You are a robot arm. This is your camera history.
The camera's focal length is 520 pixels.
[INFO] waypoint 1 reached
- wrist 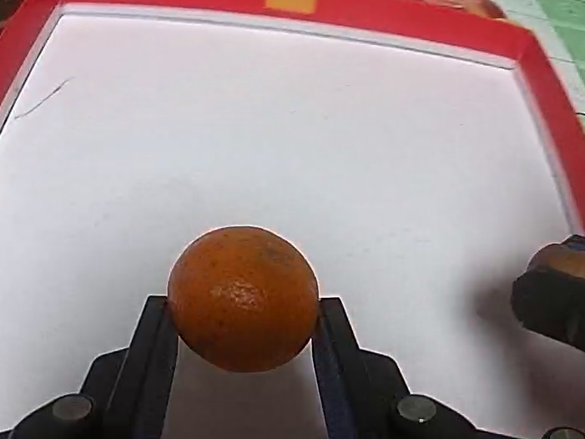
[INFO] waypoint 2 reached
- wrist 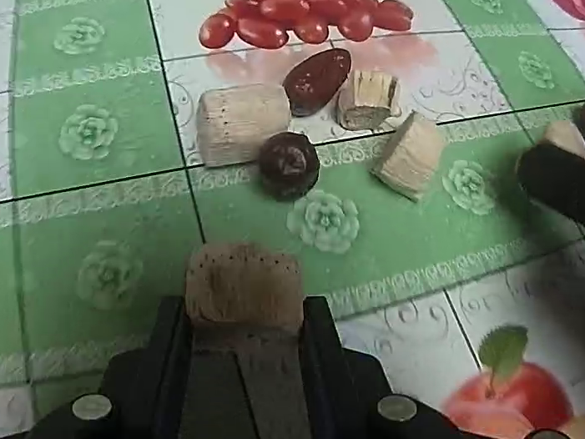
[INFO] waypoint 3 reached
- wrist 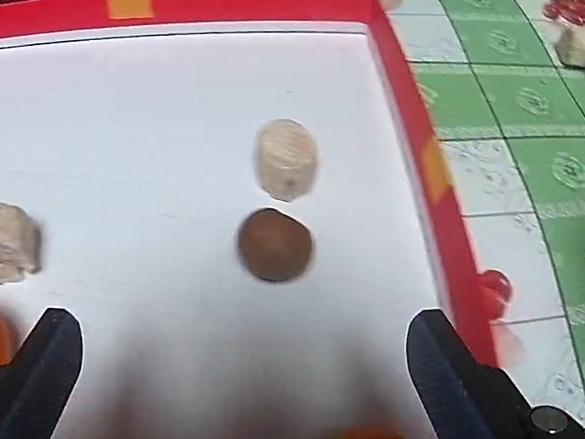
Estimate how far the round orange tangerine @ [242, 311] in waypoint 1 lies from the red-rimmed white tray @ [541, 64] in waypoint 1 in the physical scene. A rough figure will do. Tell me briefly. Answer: About 9 in, straight-line.
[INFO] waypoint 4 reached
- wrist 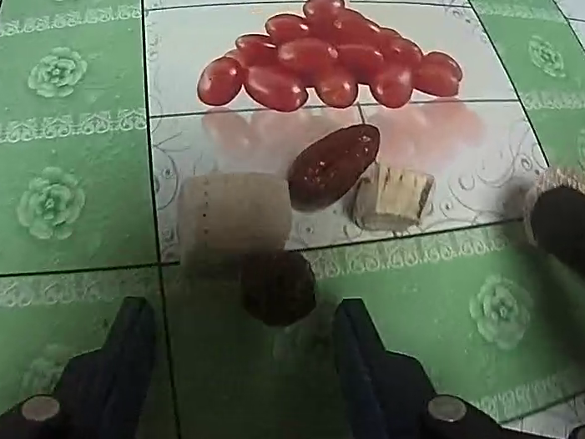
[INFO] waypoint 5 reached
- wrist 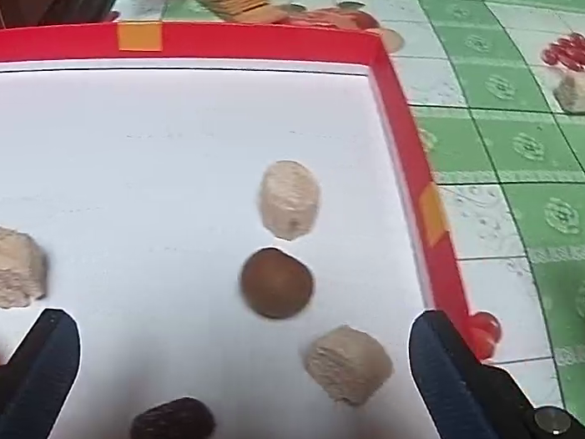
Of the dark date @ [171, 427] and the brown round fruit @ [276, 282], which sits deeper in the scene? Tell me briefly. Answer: Looks like the brown round fruit.
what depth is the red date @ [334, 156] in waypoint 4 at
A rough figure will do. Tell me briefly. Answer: I'd estimate 5 in.
